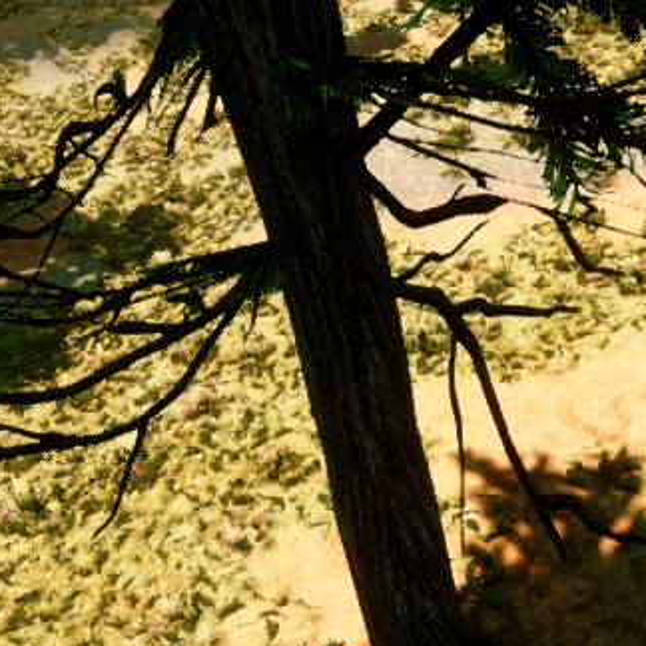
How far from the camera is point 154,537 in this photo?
22.5ft

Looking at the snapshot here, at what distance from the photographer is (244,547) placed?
6503 mm

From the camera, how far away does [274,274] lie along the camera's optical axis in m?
2.72

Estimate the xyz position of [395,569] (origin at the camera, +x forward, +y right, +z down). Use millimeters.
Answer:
(3630, 438, 1462)

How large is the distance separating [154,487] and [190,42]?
19.8ft

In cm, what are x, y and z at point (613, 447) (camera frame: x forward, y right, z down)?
(638, 315, 135)

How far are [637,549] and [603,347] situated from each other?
10.2ft

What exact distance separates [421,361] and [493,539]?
3.10 m

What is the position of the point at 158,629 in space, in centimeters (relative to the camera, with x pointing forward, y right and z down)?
(575, -141, 273)

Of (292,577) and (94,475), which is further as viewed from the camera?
(94,475)

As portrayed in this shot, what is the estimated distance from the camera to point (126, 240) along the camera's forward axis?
43.1ft

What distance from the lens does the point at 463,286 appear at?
9785mm

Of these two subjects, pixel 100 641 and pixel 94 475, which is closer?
pixel 100 641

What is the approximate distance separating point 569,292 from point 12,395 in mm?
8094

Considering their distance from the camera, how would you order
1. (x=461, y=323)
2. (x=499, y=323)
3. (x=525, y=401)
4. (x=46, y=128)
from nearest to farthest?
(x=461, y=323), (x=525, y=401), (x=499, y=323), (x=46, y=128)

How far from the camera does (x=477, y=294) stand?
31.0ft

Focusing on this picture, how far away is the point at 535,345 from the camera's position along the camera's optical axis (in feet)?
26.8

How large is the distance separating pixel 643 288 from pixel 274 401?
5.32m

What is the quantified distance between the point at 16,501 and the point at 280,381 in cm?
326

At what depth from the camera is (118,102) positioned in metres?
2.67

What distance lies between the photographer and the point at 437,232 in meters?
11.1

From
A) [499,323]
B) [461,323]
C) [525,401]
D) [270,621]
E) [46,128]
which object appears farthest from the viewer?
[46,128]

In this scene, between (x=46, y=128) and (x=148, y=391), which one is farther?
(x=46, y=128)
